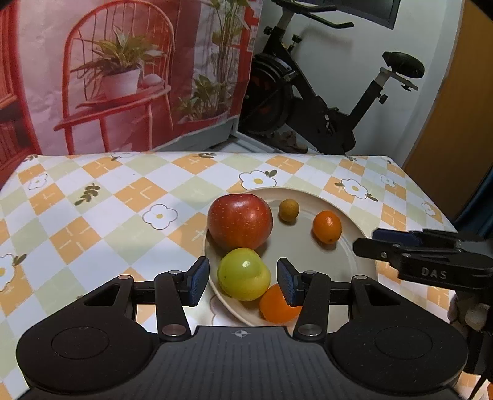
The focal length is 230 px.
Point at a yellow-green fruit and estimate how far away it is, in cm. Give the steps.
Position in the image: (243, 274)
Endpoints: (227, 254), (258, 298)
Span in pixels = √((258 - 227)² + (298 - 254)²) = 54 px
Physical span ≈ 4.7 cm
Distance = focal length · physical span / span in pixels = 230 · 4.7 / 54 = 20.0 cm
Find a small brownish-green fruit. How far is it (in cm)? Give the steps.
Position in the image: (289, 210)
Endpoints: (286, 224), (291, 198)
Span in pixels = √((291 - 286)² + (224 - 198)²) = 26 px
Physical span ≈ 3.3 cm
Distance = focal length · physical span / span in pixels = 230 · 3.3 / 26 = 29.2 cm
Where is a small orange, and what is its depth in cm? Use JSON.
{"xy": [327, 227], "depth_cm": 26.1}
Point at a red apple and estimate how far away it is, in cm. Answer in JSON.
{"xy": [239, 222], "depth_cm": 20.8}
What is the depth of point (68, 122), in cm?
51.2
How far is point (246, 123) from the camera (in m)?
1.369
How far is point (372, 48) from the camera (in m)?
0.914
